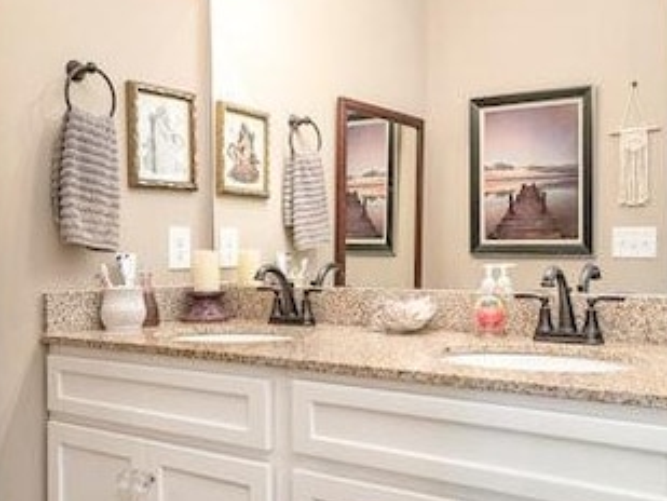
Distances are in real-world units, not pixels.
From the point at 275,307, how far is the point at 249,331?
12 centimetres

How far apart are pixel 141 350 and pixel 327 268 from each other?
652 mm

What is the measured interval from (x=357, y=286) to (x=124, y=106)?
85 cm

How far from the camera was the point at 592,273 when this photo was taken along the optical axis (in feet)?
5.43

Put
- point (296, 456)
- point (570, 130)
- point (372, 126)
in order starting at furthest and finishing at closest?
point (372, 126), point (570, 130), point (296, 456)

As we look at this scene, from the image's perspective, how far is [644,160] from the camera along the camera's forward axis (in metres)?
1.60

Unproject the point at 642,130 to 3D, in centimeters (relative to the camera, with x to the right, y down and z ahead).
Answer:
(72, -28, 160)

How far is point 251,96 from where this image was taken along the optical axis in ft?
7.44

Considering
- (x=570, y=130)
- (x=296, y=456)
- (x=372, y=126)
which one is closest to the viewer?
(x=296, y=456)

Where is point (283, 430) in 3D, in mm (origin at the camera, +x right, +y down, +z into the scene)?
(-98, 361, 1441)

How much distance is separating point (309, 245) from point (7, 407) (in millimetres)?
909

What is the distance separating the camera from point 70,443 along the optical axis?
1827mm

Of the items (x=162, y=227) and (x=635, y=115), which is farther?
(x=162, y=227)

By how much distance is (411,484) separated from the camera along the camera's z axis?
1.28 meters

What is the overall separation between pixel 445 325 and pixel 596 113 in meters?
0.66

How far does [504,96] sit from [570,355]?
2.25 feet

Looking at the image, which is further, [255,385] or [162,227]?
[162,227]

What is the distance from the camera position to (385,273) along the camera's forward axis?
6.57 feet

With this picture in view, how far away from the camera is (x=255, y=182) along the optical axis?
2.25m

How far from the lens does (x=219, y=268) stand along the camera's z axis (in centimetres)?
223

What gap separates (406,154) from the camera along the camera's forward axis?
197 cm

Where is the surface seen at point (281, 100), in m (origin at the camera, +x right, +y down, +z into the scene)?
(-0.16, -0.47, 2.22)

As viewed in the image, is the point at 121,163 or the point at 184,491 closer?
the point at 184,491
